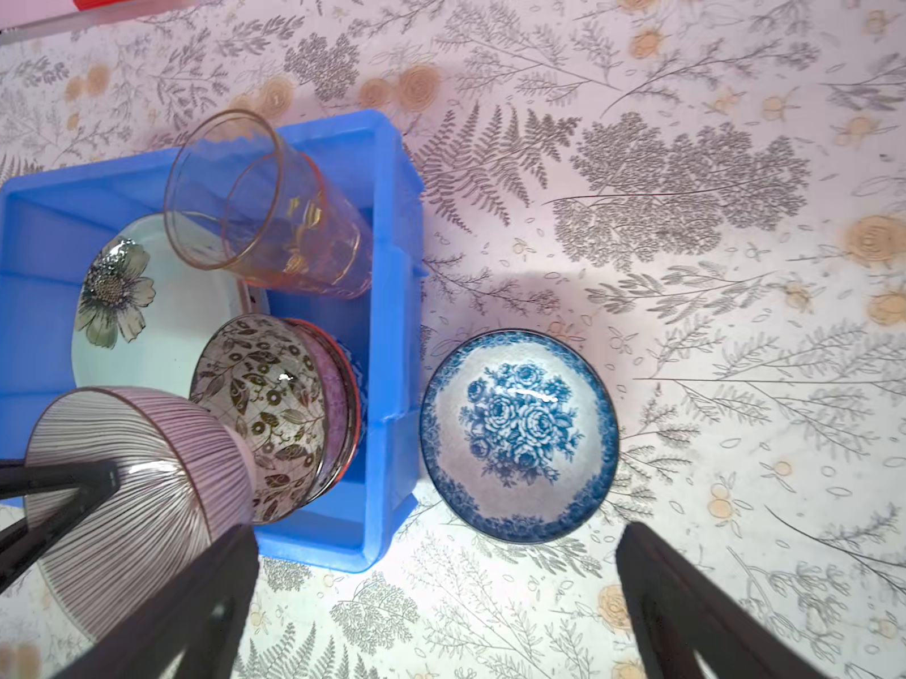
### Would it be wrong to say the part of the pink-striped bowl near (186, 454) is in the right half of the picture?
yes

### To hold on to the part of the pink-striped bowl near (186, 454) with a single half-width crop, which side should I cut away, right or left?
right

